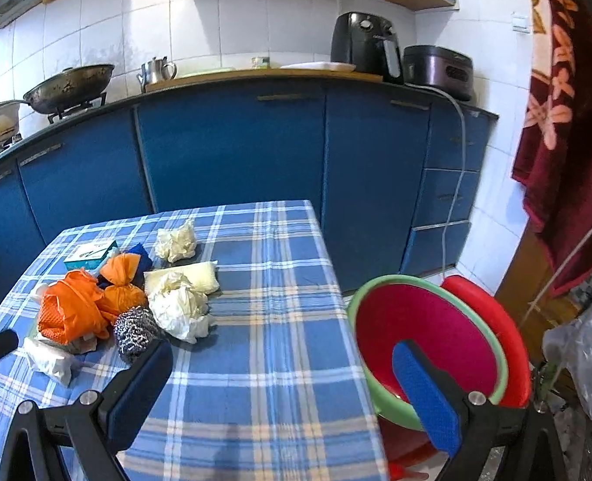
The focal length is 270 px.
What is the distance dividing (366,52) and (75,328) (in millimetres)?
1016

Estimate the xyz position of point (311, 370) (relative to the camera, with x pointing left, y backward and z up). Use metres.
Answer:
(-0.014, -0.204, -0.108)

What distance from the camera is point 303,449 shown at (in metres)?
0.15

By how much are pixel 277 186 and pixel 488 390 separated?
0.65 metres

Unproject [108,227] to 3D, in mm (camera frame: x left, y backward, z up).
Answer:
(364, -429, 34)

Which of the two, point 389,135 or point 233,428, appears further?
point 389,135

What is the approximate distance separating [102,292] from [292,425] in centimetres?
22.1

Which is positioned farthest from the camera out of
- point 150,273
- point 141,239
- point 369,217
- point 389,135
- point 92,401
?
point 369,217

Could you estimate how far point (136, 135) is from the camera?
1.703 ft

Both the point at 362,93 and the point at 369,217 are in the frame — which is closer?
the point at 362,93

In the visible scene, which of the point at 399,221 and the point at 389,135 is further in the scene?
the point at 399,221

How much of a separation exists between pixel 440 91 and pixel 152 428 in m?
1.04

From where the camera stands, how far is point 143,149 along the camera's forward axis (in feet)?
1.76

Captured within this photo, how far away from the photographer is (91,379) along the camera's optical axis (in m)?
0.17

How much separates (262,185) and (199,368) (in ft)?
1.81

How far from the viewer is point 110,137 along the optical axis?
1.609 ft

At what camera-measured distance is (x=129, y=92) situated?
81.0 centimetres

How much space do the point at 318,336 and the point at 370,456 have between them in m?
0.12

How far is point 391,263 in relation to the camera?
3.366 feet

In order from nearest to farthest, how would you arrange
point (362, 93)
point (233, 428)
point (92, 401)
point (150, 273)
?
point (92, 401)
point (233, 428)
point (150, 273)
point (362, 93)

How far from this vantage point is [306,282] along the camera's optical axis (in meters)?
0.30

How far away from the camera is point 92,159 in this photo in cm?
49.3

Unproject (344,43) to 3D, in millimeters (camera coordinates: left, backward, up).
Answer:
(-181, -746, 703)
